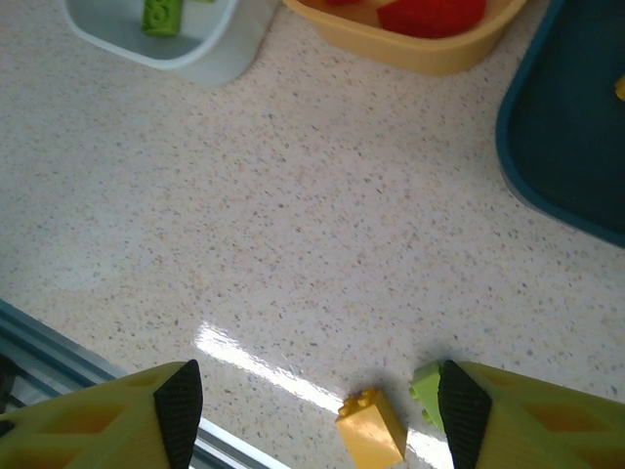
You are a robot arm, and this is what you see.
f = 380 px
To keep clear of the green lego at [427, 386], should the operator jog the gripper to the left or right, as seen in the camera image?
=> Left.
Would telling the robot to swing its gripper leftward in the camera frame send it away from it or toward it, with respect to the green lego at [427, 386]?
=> Away from it.
